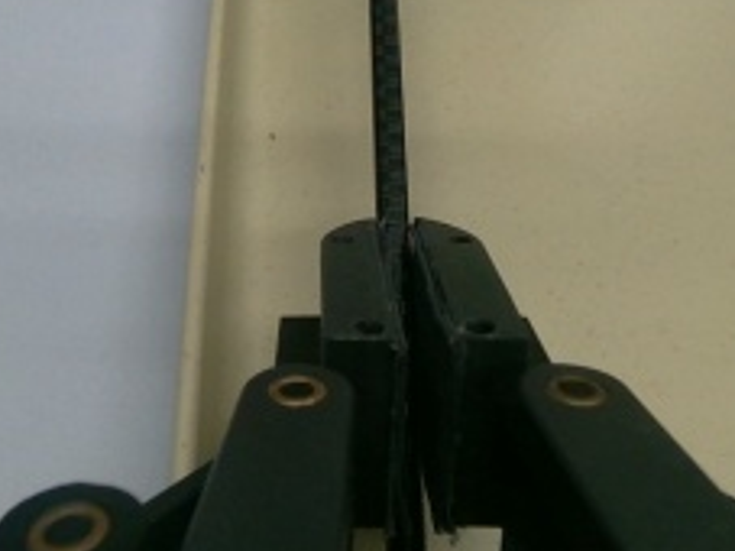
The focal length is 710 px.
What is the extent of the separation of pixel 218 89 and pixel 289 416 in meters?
0.083

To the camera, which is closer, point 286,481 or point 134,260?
point 286,481

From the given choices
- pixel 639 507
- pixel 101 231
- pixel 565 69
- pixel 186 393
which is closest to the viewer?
pixel 639 507

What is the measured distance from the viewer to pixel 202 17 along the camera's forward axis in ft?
0.524

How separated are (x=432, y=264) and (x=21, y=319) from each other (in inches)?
2.75

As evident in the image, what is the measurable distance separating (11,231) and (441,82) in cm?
9.3

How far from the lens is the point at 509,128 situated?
5.88 inches

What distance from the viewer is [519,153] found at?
14.6cm

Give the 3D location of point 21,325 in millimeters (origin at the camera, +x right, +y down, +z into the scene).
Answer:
(-57, 8, 113)

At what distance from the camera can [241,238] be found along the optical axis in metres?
0.125

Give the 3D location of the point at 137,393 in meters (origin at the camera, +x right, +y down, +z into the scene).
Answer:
(-0.036, 0.019, 0.110)

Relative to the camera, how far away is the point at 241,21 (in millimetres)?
152

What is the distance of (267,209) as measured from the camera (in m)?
0.129

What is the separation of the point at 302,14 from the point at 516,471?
121mm

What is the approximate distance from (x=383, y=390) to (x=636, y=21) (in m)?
0.142

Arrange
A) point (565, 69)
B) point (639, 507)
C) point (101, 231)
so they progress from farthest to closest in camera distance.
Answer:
point (565, 69) → point (101, 231) → point (639, 507)

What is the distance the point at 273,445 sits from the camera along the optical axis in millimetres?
63

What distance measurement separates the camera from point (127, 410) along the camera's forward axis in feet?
0.356

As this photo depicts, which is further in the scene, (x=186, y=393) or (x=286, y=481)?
(x=186, y=393)

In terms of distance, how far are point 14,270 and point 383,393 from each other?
0.249 feet

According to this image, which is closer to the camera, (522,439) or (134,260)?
(522,439)

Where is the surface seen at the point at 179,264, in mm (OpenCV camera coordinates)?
(-34, -2, 123)

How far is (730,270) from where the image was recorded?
0.137 meters
